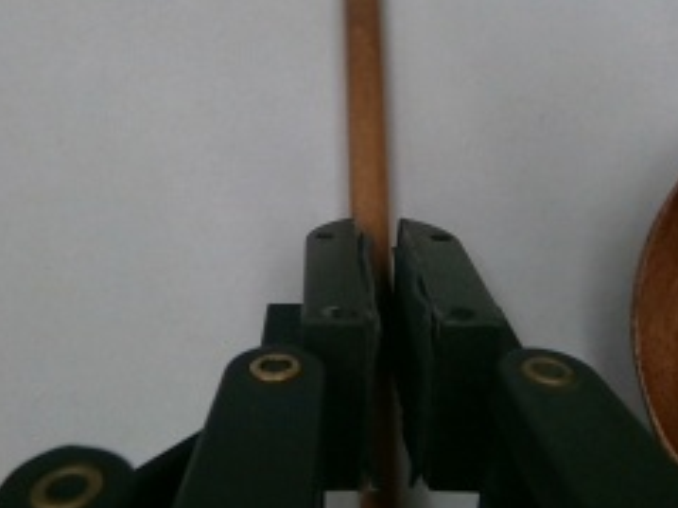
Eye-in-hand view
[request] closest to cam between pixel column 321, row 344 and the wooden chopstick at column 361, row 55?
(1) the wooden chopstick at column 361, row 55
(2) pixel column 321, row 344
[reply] 2
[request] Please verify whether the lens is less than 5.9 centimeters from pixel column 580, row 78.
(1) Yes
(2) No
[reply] 2
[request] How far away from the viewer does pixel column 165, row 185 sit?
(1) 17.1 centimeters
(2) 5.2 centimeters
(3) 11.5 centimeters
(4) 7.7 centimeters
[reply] 3
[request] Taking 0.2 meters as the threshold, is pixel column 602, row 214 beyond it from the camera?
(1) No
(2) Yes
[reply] 1
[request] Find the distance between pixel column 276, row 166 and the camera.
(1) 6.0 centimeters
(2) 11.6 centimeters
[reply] 2
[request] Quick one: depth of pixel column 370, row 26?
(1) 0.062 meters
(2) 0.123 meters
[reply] 2
